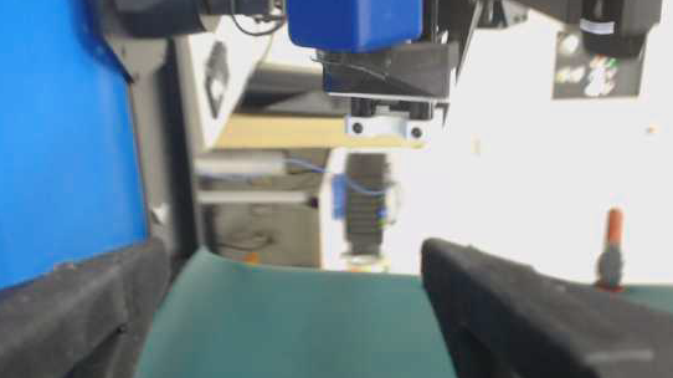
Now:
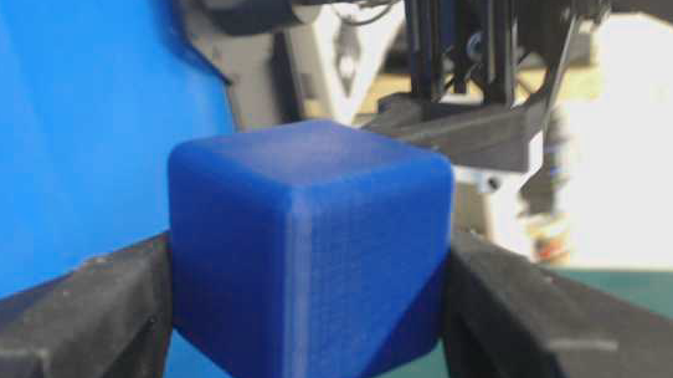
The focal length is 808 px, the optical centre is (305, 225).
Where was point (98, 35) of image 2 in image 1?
[28, 19]
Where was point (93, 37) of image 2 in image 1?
[24, 20]
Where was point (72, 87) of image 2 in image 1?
[6, 63]
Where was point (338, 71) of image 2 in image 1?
[208, 92]
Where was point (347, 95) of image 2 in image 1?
[214, 116]
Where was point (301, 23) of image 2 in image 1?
[203, 29]
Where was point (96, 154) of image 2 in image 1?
[22, 129]
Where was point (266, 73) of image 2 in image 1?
[155, 83]
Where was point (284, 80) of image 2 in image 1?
[172, 89]
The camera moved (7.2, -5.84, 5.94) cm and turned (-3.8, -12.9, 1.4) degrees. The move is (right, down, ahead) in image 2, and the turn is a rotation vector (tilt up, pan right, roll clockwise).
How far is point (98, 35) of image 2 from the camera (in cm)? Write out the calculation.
In image 1: (28, 19)
Lens distortion: small
With the camera's turn undone = (28, 19) rotated by (3.8, 12.9, -1.4) degrees = (211, -23)
Shift in x = 211 − 98 = 113 px
Pixels from centre = 211 − 305 = -94 px
Depth = (focal length × move right − pixels from centre × move ahead) / shift = (808 × 7.2 − (-94) × 5.94) / 113 = (5817.6 − (-558.36)) / 113 = 6375.96 / 113 = 56.4 cm
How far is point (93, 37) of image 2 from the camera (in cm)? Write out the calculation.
In image 1: (24, 20)
Lens distortion: small
With the camera's turn undone = (24, 20) rotated by (3.8, 12.9, -1.4) degrees = (208, -22)
Shift in x = 208 − 93 = 115 px
Pixels from centre = 208 − 305 = -97 px
Depth = (focal length × move right − pixels from centre × move ahead) / shift = (808 × 7.2 − (-97) × 5.94) / 115 = (5817.6 − (-576.18)) / 115 = 6393.78 / 115 = 55.6 cm
